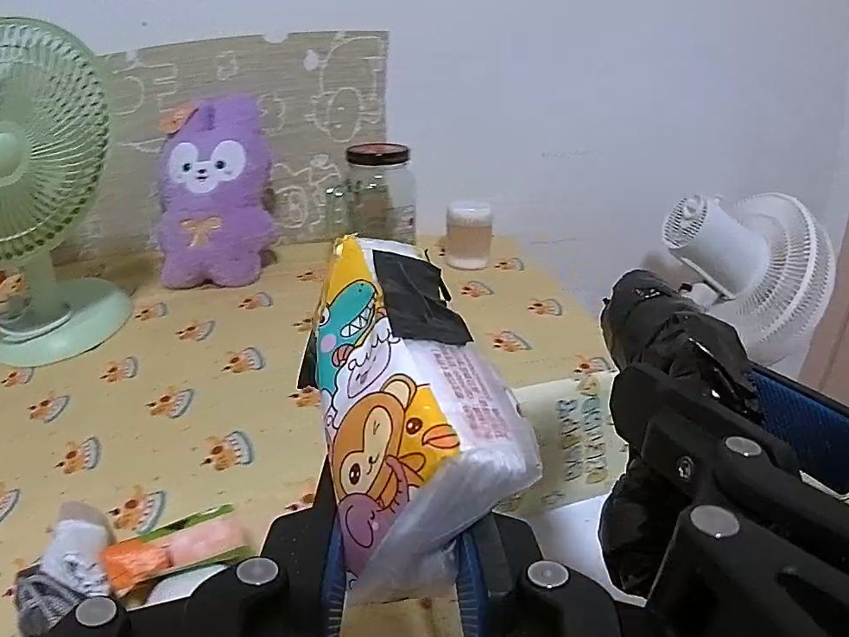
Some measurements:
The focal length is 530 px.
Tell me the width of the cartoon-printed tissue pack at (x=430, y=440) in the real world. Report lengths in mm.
around 35 mm
